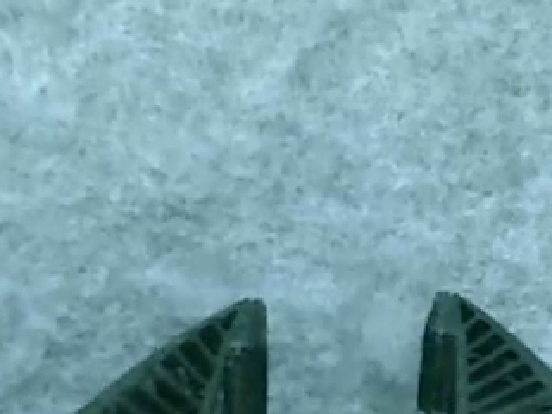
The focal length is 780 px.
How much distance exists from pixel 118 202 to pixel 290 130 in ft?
0.098

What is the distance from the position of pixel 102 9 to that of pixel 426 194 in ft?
0.201

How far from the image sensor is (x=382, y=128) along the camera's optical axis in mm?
129

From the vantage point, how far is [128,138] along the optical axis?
12.6 centimetres

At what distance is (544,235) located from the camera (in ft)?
0.425

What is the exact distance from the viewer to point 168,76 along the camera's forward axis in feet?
0.418

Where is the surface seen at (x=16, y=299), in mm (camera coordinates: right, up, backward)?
(-40, -14, -123)

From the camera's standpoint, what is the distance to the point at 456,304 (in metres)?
0.114

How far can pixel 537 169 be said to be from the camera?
13.0cm

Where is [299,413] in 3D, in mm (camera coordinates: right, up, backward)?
(4, -32, -125)

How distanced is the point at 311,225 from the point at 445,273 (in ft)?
0.078

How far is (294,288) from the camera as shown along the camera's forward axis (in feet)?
0.414

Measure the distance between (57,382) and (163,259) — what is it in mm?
24

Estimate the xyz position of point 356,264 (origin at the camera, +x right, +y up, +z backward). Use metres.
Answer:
(0.013, -0.009, -0.127)

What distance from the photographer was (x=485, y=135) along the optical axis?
130 mm

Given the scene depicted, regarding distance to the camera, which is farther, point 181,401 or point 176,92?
point 176,92

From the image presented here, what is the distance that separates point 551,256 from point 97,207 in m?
0.075

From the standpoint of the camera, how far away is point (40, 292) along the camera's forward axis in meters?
0.124

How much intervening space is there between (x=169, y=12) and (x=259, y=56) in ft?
0.053

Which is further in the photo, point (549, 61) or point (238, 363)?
point (549, 61)
